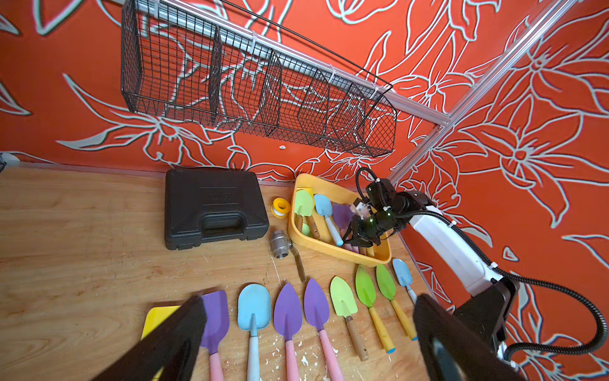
Which is more close to camera, the surface at (518, 200) or the surface at (215, 339)? surface at (215, 339)
Compared with the surface at (330, 263), is the surface at (413, 218) closer to the camera? Answer yes or no. Yes
Depth check: is the surface at (388, 109) in front of the surface at (330, 27) from the camera's point of view? Answer yes or no. No
